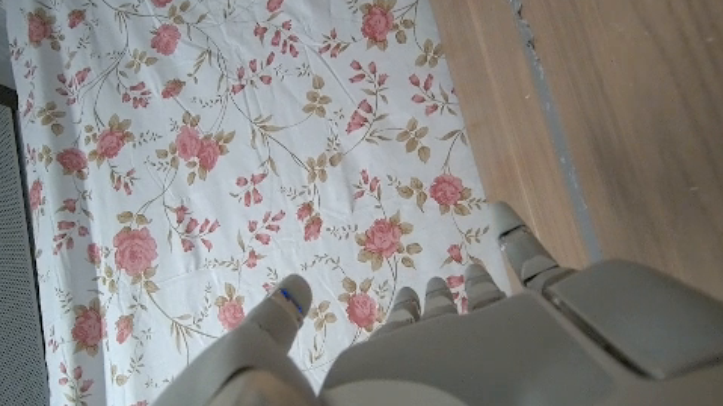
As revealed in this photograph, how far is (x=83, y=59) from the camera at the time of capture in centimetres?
69.0

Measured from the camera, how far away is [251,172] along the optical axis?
1.926 feet

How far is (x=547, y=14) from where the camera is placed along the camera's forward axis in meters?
0.228

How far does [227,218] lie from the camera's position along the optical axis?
580 mm

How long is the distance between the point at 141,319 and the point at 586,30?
0.683 m

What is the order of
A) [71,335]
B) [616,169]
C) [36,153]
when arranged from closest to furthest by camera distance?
[616,169]
[71,335]
[36,153]

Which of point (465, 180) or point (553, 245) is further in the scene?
point (465, 180)

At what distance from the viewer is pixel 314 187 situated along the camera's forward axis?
22.10 inches

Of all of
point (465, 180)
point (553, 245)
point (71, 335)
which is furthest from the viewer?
point (71, 335)

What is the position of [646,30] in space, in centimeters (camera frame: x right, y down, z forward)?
(12.2, -6.7, 15.2)

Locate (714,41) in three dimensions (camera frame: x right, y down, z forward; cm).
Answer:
(12.3, -5.1, 12.5)

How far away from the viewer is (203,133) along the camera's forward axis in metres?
0.618

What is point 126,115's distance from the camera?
650 millimetres

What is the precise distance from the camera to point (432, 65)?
0.559 m

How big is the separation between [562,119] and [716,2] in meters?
0.118

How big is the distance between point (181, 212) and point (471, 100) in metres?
0.507

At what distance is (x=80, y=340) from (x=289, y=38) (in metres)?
0.631

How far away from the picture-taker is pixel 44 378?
1.076 m

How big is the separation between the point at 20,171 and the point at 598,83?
5.987 feet

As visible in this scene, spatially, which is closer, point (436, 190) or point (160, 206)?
point (436, 190)

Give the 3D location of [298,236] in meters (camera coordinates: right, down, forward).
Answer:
(-0.106, 0.052, 0.552)

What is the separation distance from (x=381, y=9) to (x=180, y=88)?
1.285 ft

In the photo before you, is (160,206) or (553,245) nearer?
(553,245)
